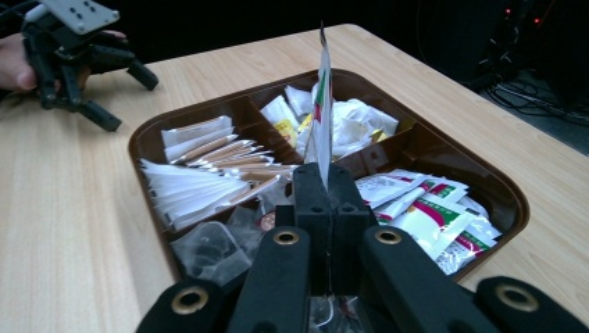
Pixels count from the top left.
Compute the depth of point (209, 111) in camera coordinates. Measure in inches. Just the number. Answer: 12.1
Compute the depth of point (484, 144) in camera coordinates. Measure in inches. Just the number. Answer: 14.5
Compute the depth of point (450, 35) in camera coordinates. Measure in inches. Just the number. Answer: 54.9
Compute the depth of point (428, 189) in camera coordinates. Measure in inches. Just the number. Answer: 9.9
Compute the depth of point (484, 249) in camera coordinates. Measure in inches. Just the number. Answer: 8.7
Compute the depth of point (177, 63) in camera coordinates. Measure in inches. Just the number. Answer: 19.1
